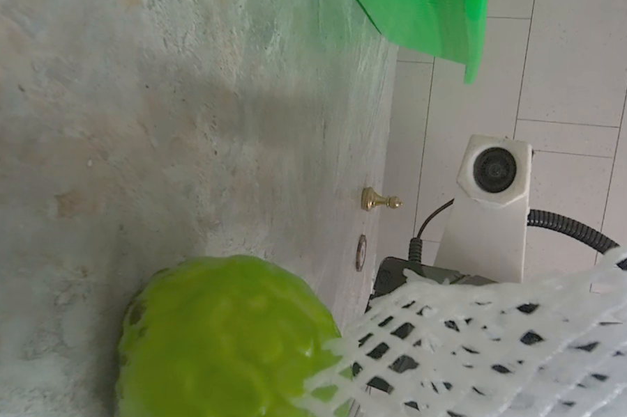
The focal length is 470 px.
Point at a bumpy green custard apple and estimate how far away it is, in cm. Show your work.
Pixel: (229, 329)
Edges: (118, 378), (304, 387)
Span in pixels = √((304 − 118)² + (387 − 378)²) = 186 px
Actual span ≈ 5.1 cm
Depth = focal length × actual span / span in pixels = 470 × 5.1 / 186 = 12.9 cm
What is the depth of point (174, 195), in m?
0.159
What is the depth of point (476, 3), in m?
0.215
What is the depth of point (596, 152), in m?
0.603
